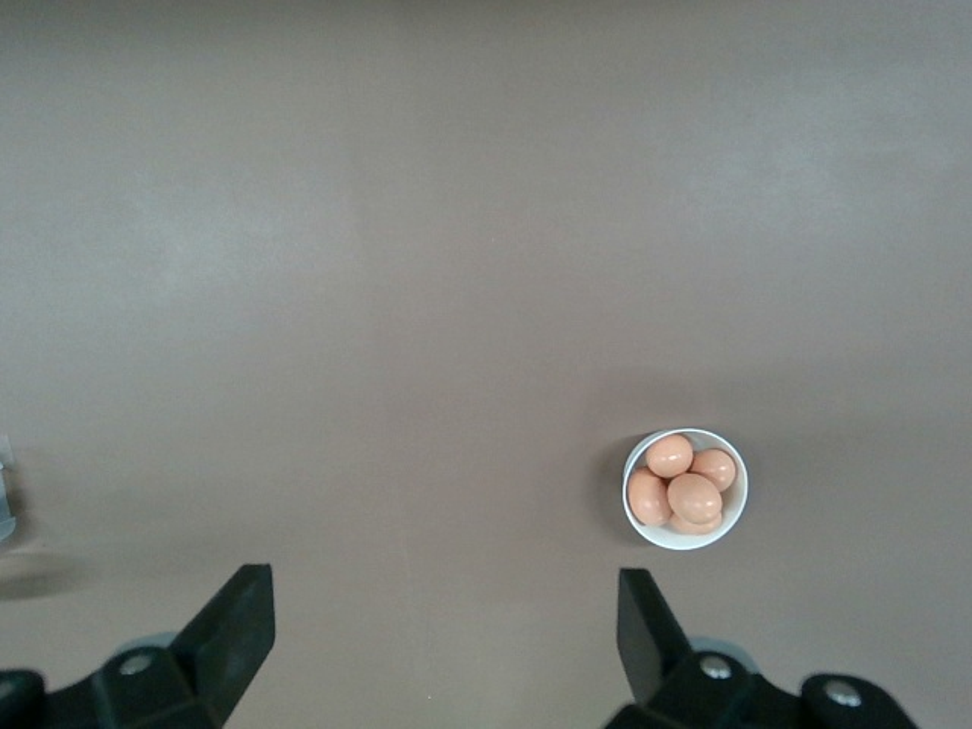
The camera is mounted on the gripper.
Q1. how long is the thing, the egg @ (646, 489)
A1. I'd guess 5 cm.

Q2. How wide does the hand have to open to take the egg @ (646, 489)?
A2. It's about 3 cm across.

